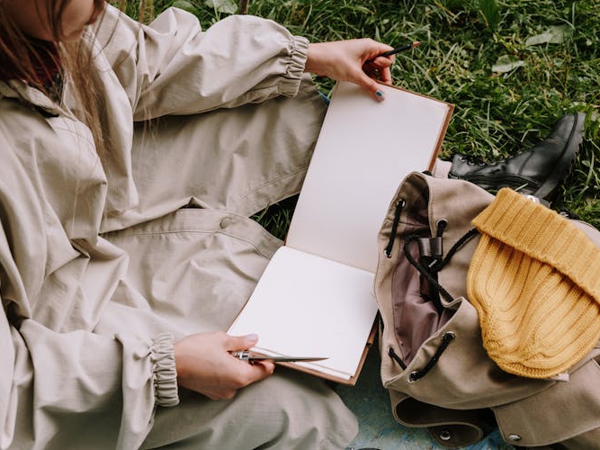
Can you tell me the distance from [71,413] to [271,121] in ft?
2.57

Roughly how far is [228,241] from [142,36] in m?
0.47

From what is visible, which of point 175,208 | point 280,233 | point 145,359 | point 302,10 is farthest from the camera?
point 302,10

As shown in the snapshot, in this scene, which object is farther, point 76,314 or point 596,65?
point 596,65

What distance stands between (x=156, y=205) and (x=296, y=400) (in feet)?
1.79

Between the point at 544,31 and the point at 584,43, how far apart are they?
0.40ft

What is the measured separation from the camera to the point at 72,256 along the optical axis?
1.15 metres

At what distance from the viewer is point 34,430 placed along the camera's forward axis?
105 centimetres

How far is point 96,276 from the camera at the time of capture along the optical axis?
1266 millimetres

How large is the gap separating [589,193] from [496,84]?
42cm

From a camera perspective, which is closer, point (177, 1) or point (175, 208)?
point (175, 208)

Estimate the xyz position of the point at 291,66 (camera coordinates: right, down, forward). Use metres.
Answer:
(-0.02, -0.36, 1.48)

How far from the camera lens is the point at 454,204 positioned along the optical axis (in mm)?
1291

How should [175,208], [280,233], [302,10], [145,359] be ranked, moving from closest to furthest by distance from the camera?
[145,359]
[175,208]
[280,233]
[302,10]

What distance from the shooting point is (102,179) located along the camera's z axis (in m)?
1.13

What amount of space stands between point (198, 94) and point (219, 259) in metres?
0.36

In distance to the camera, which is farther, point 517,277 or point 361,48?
point 361,48

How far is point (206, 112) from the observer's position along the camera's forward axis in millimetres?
1509

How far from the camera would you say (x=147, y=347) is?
45.0 inches

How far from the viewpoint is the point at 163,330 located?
1263 millimetres

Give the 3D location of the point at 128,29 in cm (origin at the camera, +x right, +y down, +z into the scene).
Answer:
(-35, -39, 132)

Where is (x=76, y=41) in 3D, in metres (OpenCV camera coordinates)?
(-0.33, -0.27, 0.98)

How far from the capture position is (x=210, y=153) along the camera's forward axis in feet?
5.00
